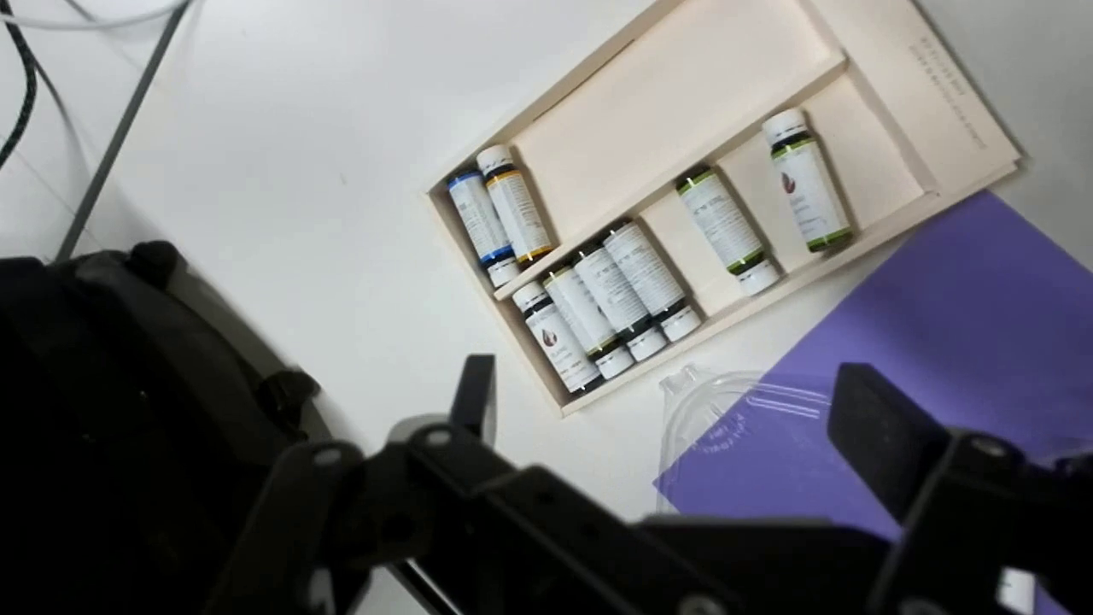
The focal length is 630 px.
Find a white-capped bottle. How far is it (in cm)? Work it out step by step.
Location: (544, 321)
Opposite edges: (524, 287), (589, 390)
Size in the image = √((589 - 524)² + (390 - 287)²) = 122 px
Physical size ≈ 7.9 cm
Distance = focal length · physical size / size in the image = 630 · 7.9 / 122 = 40.8 cm
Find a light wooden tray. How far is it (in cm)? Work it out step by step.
Location: (662, 105)
Opposite edges: (478, 285), (931, 31)
Size in the image = √((931 - 478)² + (285 - 31)²) = 519 px
Physical size ≈ 29.0 cm
Distance = focal length · physical size / size in the image = 630 · 29.0 / 519 = 35.2 cm
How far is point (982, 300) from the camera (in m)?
0.348
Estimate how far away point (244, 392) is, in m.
0.465
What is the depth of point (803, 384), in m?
0.384
